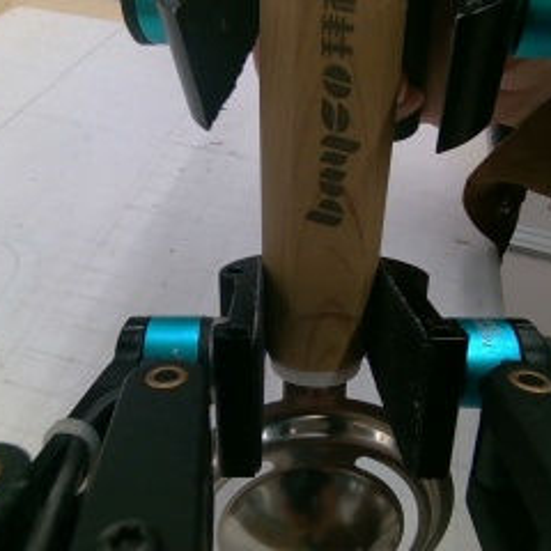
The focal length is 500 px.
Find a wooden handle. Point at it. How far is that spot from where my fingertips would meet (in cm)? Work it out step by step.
Where the fingertips would meet: at (313, 308), depth: about 11.4 cm
Wooden handle: at (329, 40), depth: about 7.1 cm
Ahead = object depth - fingertip depth = 7.1 - 11.4 = -4.3 cm
Right of the fingertips: about -0.1 cm
Down from the fingertips: about -4.1 cm
Distance = sqrt(ahead^2 + right^2 + down^2) = sqrt((-4.3)^2 + (-0.1)^2 + (-4.1)^2) = 5.9 cm
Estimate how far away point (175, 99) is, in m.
0.426
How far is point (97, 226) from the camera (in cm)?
31.6
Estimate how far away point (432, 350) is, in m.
0.068
